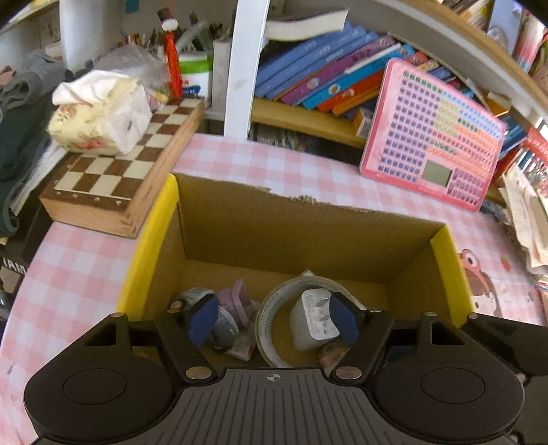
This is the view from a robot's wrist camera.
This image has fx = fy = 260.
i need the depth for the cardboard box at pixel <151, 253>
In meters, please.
0.14 m

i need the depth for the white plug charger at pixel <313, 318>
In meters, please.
0.19 m

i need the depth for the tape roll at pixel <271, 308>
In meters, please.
0.20 m

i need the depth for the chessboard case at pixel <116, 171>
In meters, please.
0.25 m

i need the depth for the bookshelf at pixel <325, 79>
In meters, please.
0.38 m

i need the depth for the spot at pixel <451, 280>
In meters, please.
0.18 m

